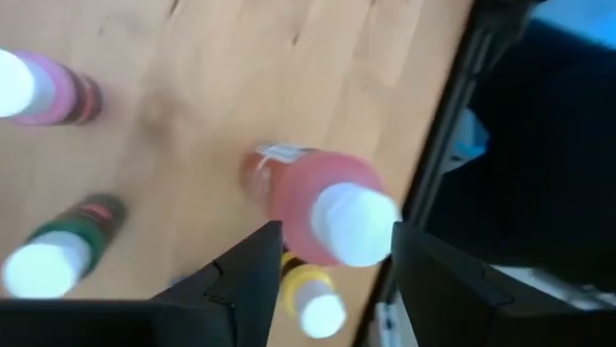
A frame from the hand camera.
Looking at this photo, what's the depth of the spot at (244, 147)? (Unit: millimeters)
roughly 261 millimeters
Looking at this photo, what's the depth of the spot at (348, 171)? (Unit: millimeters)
roughly 141 millimeters
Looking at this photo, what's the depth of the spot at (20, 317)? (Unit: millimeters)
roughly 35 millimeters
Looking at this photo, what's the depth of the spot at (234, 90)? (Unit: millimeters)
roughly 254 millimeters
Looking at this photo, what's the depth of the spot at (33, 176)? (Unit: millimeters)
roughly 221 millimeters
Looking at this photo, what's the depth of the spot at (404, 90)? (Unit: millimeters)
roughly 298 millimeters
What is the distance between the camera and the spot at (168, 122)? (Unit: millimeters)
roughly 242 millimeters
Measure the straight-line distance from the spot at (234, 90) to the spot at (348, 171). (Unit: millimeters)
roughly 147 millimeters
